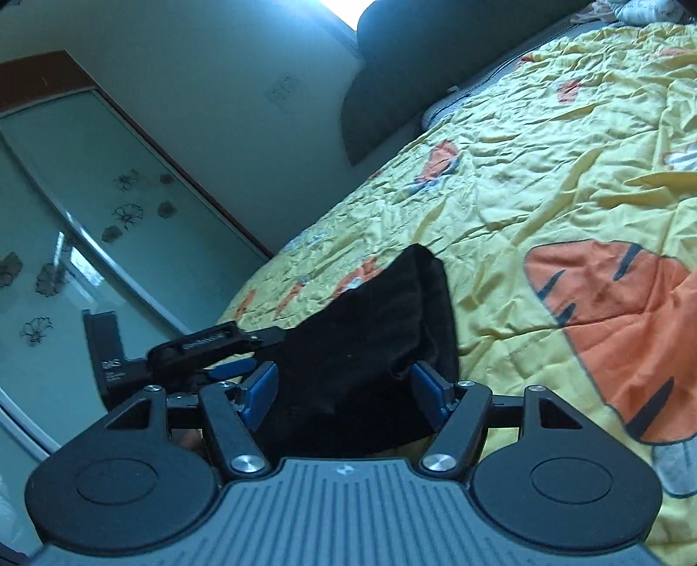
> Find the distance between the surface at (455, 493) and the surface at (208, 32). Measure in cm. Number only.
194.5
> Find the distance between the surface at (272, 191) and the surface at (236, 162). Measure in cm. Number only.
26.3
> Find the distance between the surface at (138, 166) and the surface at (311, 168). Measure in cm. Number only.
97.5
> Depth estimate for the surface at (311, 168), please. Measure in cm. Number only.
158.0
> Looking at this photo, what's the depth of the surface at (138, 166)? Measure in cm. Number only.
143.5
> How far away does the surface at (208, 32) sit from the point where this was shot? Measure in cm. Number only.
118.6
